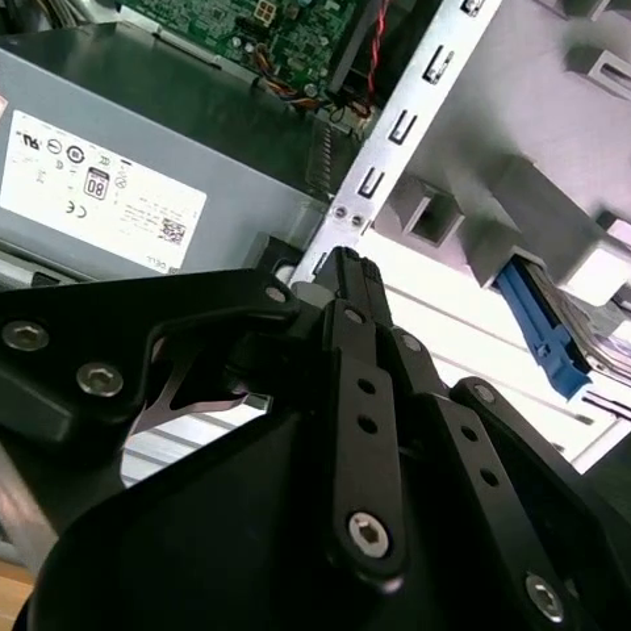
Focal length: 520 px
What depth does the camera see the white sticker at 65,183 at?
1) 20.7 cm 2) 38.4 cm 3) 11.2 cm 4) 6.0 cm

1) 20.7 cm

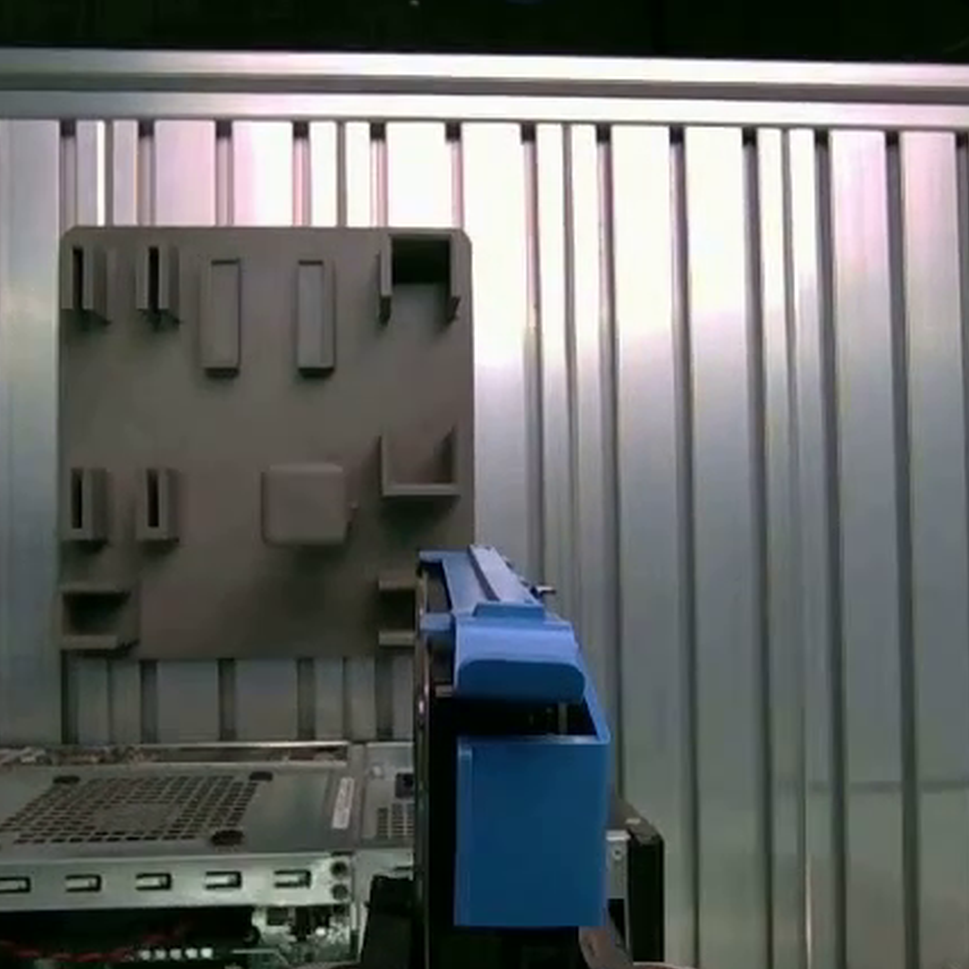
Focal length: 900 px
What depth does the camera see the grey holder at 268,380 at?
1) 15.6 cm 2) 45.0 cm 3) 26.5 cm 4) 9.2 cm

2) 45.0 cm

